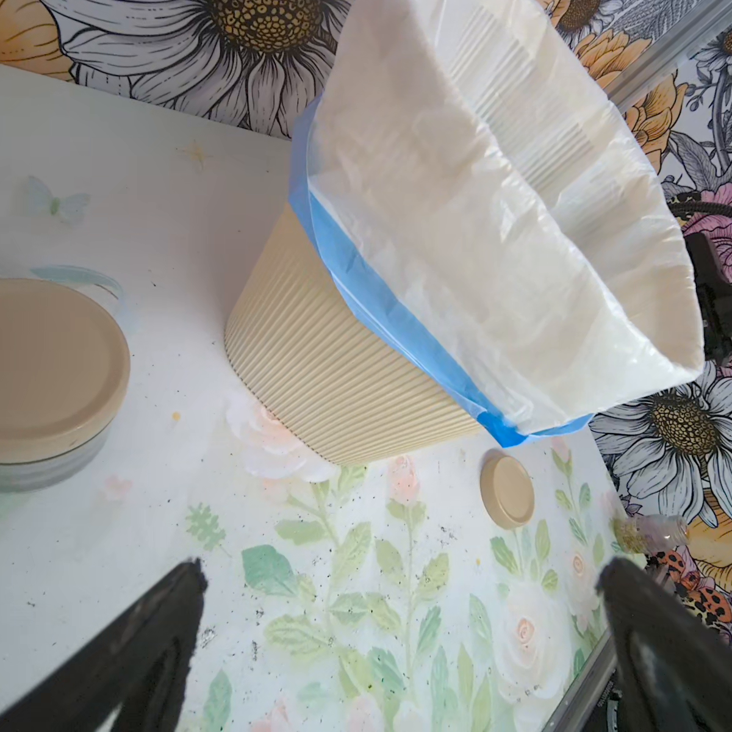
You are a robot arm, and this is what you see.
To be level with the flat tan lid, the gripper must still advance ten centimetres.
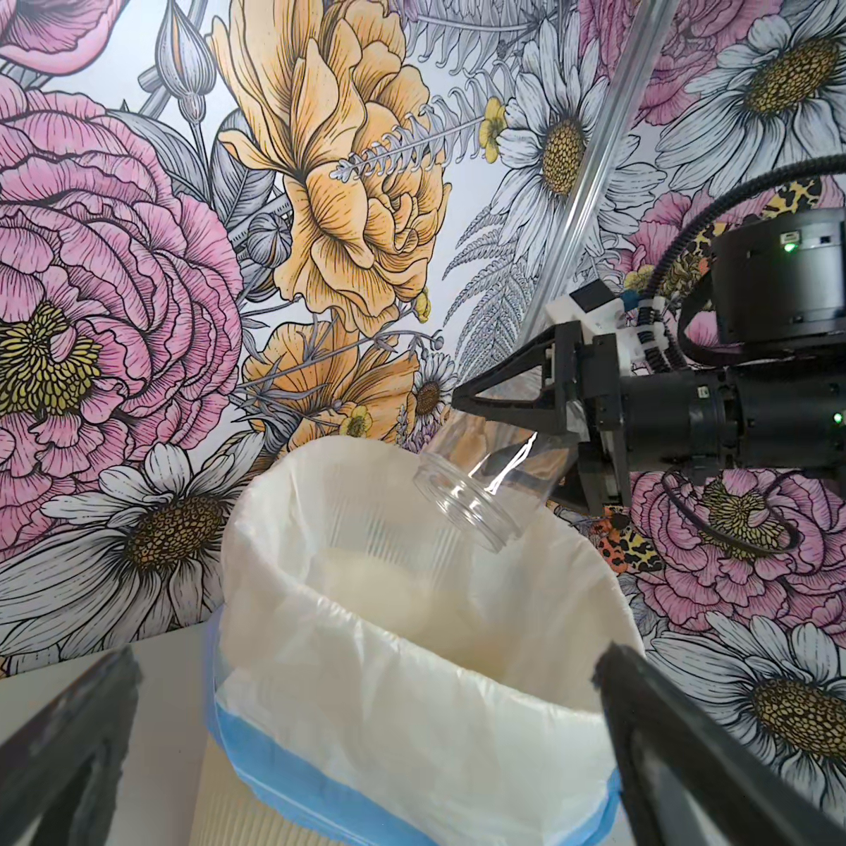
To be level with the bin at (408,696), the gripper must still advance seven centimetres.
